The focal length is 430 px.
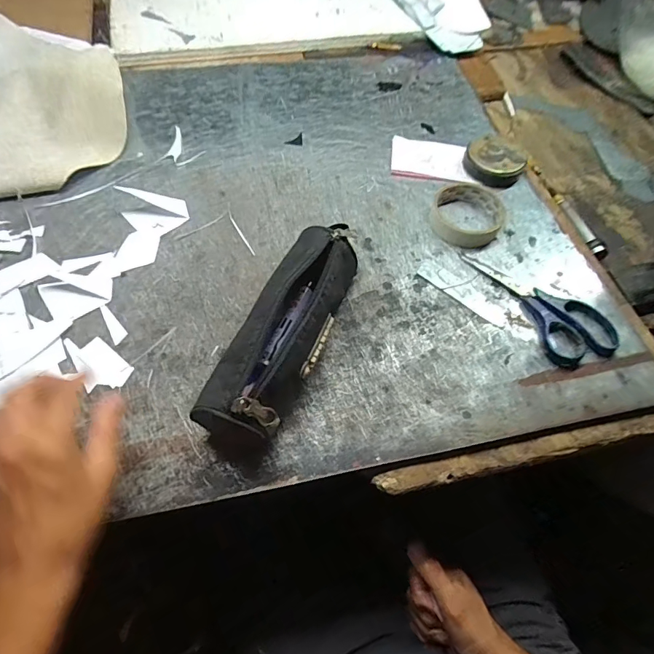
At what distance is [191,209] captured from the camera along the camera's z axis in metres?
0.512

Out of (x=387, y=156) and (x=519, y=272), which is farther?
(x=387, y=156)

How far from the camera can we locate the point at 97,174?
0.531m

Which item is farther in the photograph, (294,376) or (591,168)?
(591,168)

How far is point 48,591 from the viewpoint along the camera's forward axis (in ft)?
0.828

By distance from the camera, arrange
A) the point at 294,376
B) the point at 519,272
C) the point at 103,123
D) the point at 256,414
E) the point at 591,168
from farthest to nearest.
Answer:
the point at 591,168 → the point at 103,123 → the point at 519,272 → the point at 294,376 → the point at 256,414

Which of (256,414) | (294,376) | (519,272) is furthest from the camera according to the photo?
(519,272)

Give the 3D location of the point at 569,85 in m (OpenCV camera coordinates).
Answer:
(0.387, -0.386, 0.691)

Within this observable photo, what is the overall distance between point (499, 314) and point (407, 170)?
0.780 feet

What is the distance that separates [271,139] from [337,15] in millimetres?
316

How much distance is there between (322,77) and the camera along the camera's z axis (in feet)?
2.173

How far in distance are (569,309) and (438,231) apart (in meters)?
0.165

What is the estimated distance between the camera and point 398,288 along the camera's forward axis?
18.55 inches

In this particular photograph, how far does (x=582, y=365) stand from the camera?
42.0cm

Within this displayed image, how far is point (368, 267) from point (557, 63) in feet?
1.899

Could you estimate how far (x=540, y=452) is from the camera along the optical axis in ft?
1.266

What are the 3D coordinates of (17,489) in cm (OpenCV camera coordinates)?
(-18.6, 9.7, 25.9)

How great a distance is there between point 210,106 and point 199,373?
40.7 cm

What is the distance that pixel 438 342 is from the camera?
43.7cm

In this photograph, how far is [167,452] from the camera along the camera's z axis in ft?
1.220

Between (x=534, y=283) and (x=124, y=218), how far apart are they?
0.467 metres

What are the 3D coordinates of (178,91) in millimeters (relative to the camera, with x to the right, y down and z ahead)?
(-215, -342, 627)

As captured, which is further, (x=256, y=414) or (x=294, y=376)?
(x=294, y=376)
